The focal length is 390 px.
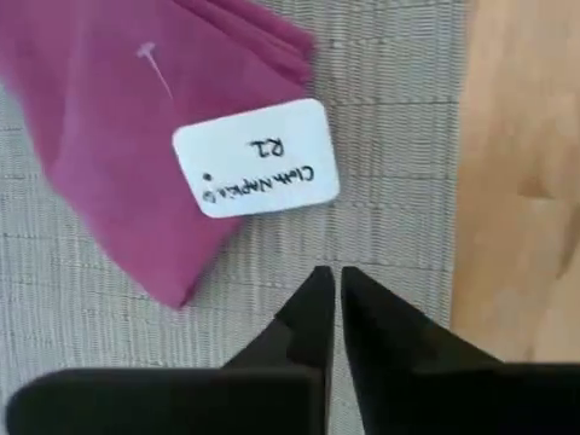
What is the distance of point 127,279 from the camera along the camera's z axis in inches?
7.13

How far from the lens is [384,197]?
0.134m

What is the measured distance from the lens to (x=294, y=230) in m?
0.148

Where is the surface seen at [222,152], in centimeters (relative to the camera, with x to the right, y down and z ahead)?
(-2.5, -2.4, 14.6)

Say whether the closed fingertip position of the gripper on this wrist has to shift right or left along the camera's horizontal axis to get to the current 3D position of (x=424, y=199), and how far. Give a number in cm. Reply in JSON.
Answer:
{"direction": "right", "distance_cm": 3.1}

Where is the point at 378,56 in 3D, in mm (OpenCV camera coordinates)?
(30, -54, 130)

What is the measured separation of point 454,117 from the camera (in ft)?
0.404

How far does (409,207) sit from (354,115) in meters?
0.037

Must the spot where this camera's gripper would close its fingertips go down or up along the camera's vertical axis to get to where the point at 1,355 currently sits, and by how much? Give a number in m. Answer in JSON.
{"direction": "down", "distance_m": 0.059}

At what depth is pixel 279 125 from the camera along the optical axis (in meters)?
0.137

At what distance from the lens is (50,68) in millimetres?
177

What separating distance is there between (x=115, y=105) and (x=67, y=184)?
44 millimetres

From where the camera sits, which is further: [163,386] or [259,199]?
[259,199]

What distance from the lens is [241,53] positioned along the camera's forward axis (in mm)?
145

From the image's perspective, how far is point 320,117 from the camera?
13.4 cm

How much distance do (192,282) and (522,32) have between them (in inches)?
5.77

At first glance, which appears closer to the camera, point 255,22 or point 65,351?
point 255,22

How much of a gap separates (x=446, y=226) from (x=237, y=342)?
9.5 cm

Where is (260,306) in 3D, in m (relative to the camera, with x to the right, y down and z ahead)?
(-0.012, 0.035, 0.156)

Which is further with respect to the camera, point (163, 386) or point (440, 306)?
point (440, 306)

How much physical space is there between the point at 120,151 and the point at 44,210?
0.063m

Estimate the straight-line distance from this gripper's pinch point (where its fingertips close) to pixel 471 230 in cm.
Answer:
5.0

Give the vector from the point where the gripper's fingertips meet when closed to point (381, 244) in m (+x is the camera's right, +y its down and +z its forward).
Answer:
(0.018, -0.009, 0.027)

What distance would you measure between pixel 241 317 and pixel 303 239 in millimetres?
43

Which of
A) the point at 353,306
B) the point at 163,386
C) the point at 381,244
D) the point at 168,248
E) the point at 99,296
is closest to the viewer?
the point at 163,386

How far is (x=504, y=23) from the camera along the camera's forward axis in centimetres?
11.5

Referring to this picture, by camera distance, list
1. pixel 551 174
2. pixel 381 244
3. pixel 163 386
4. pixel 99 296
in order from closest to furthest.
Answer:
pixel 163 386 < pixel 551 174 < pixel 381 244 < pixel 99 296
